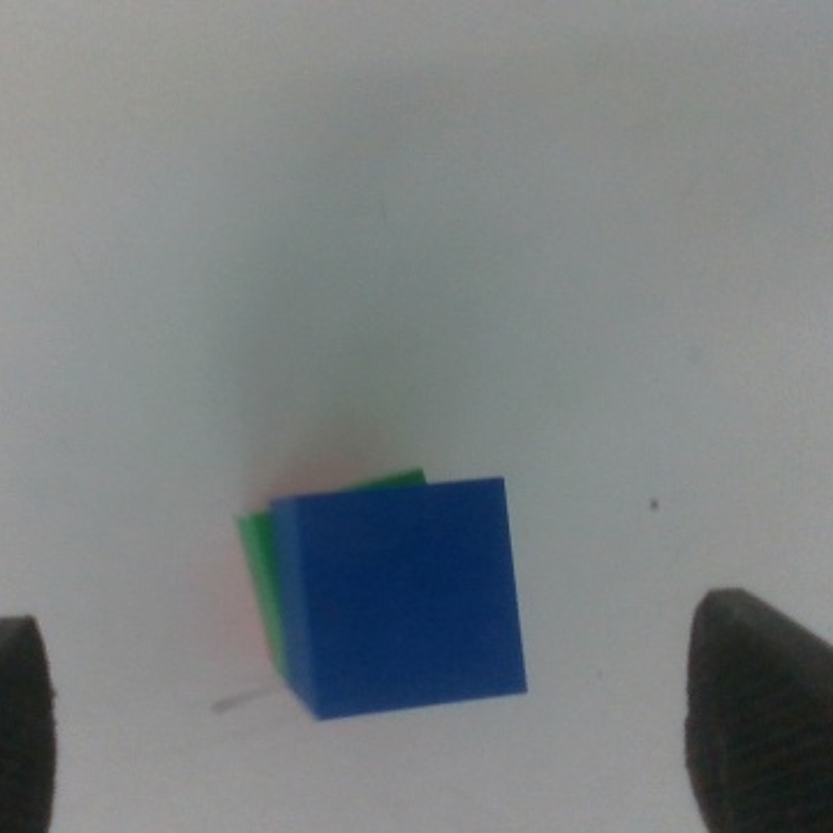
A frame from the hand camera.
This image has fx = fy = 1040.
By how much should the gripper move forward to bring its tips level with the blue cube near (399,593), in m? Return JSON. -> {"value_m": 0.118}
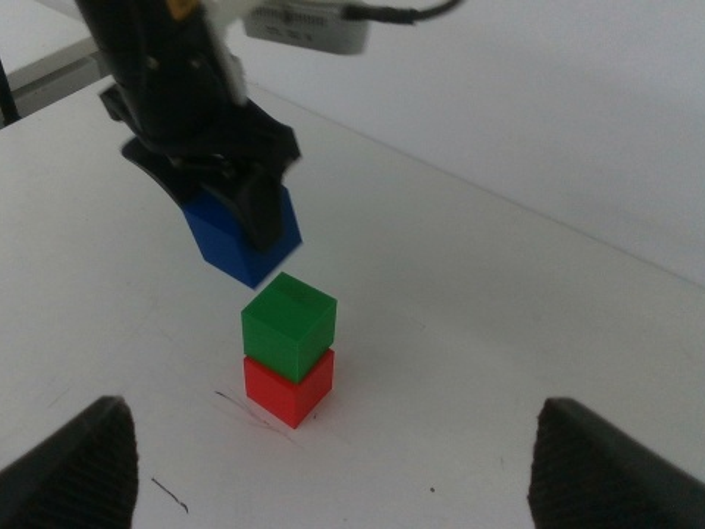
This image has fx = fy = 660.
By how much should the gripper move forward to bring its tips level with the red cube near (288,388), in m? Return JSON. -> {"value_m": 0.320}
